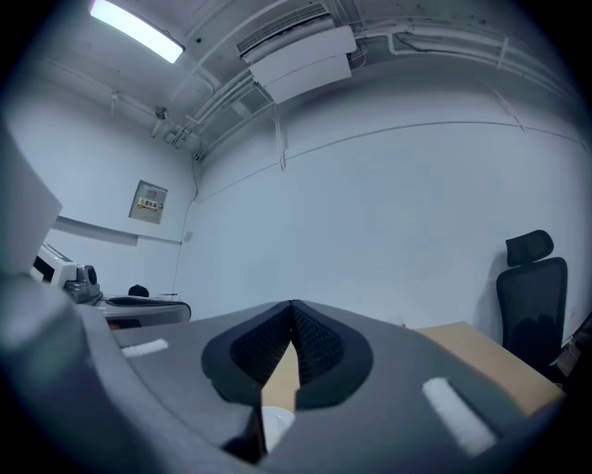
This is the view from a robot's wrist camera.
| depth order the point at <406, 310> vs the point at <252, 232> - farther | point at <252, 232> |
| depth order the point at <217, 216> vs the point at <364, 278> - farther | point at <217, 216> |
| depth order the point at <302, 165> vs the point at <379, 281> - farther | point at <302, 165> |
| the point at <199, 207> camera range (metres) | 1.709 |
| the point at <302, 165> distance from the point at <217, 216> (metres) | 1.071 |
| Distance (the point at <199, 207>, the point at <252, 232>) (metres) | 1.184 |
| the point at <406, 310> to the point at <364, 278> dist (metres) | 0.294 |
